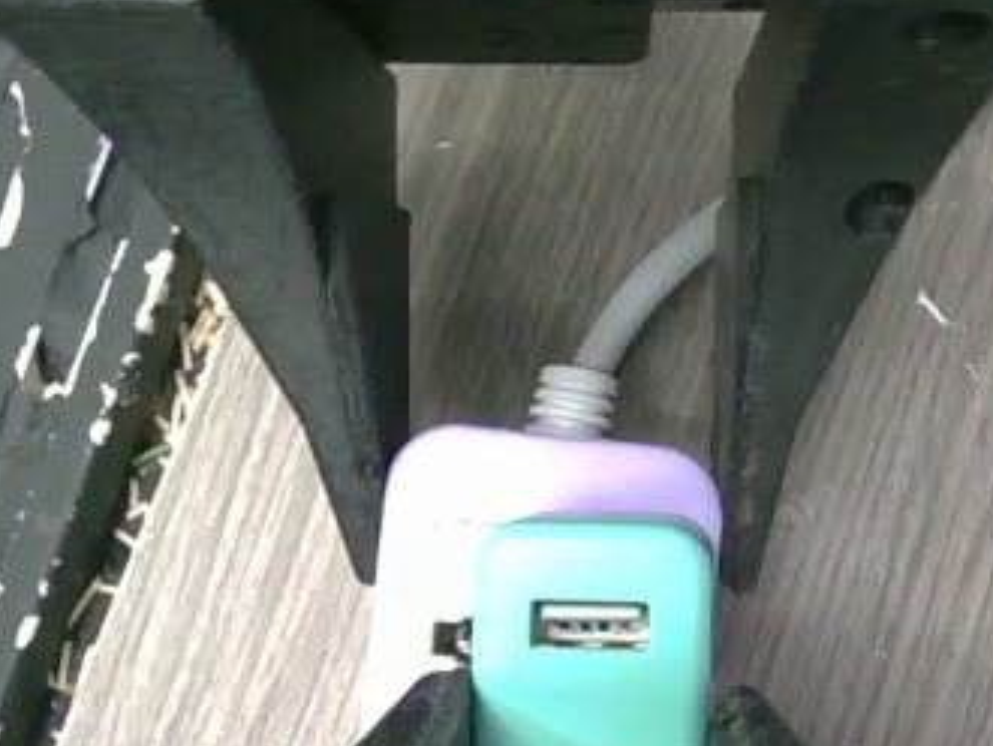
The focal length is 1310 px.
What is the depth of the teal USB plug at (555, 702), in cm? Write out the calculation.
Actual size ~ 2.5 cm
Edges: (473, 699), (705, 708)
Apparent size = sqrt((705 - 473)**2 + (708 - 699)**2) = 232 px
Depth = focal length * actual size / apparent size = 1310 * 2.5 / 232 = 14.1 cm
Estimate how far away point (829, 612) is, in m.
0.22
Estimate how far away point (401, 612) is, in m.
0.18
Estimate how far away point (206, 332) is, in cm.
22.8
